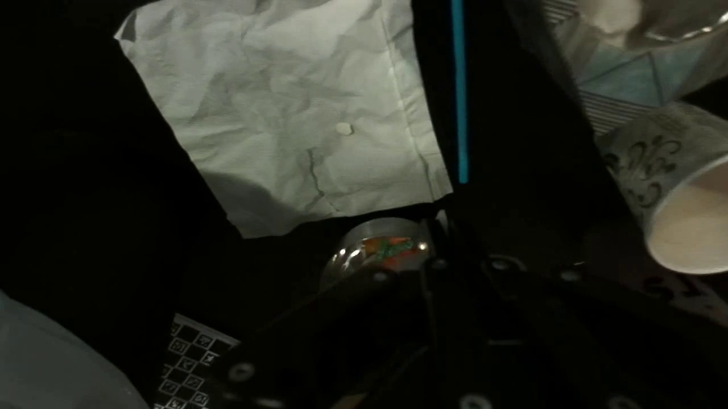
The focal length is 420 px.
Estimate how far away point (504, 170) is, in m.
0.35
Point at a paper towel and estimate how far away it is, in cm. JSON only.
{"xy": [267, 96], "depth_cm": 31.1}
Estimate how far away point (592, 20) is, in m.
0.15
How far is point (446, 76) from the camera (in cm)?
29.9
